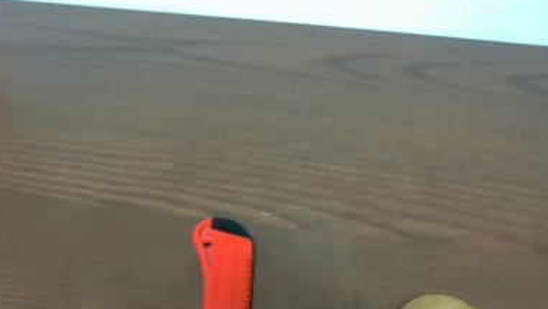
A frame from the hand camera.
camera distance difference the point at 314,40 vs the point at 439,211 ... 9 inches
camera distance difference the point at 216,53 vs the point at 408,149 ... 6 inches
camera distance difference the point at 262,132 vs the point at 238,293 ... 6 inches
